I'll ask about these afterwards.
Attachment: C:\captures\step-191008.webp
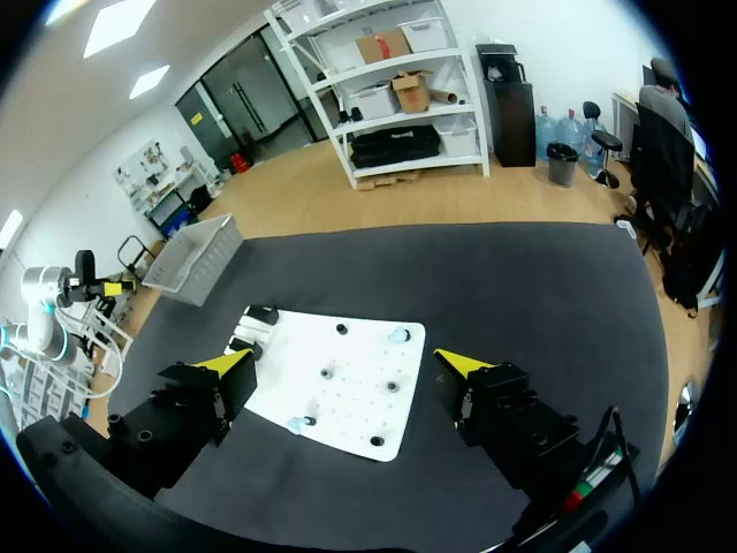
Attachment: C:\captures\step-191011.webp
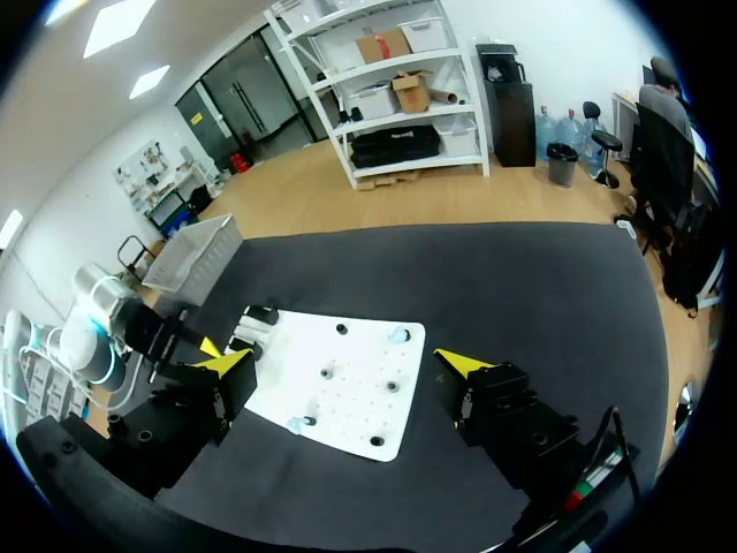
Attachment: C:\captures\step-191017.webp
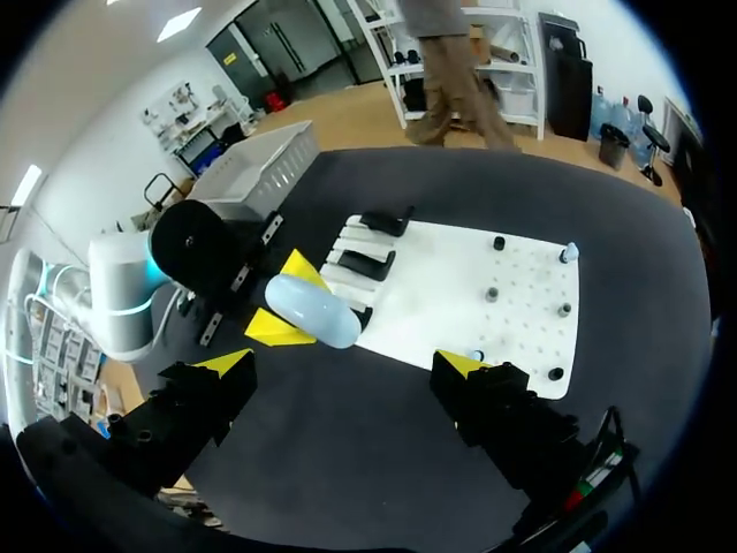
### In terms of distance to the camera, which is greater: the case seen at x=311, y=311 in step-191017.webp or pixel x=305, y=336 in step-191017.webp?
pixel x=305, y=336 in step-191017.webp

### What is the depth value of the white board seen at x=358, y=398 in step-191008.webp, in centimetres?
23.9

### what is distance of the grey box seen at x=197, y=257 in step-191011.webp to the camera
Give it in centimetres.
45.9

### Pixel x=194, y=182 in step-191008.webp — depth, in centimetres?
365.2

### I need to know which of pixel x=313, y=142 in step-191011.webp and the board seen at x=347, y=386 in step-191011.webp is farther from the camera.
pixel x=313, y=142 in step-191011.webp

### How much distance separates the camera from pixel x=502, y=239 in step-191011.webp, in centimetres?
30.6

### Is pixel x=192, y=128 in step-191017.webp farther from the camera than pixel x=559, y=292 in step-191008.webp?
yes

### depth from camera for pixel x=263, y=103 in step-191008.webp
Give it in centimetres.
306.8

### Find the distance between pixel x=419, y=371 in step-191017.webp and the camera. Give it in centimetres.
20.3

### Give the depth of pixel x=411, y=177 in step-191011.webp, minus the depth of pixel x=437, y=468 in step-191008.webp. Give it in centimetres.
167.4

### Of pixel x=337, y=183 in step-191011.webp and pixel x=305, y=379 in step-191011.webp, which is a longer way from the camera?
pixel x=337, y=183 in step-191011.webp

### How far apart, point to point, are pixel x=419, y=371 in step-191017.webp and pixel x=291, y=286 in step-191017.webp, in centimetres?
15.1

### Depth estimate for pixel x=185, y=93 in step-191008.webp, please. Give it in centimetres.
275.2

